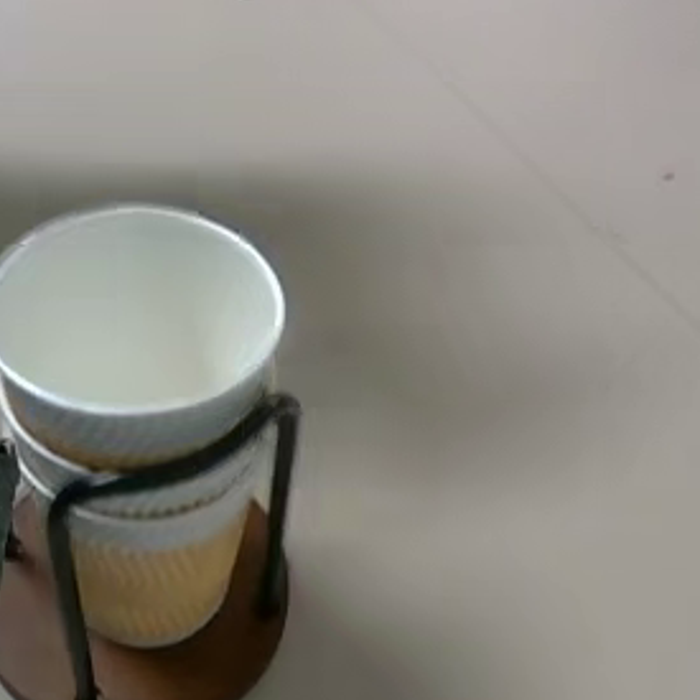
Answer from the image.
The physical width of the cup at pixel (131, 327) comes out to 7.1 centimetres.
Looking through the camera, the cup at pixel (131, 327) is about 27.4 centimetres away.
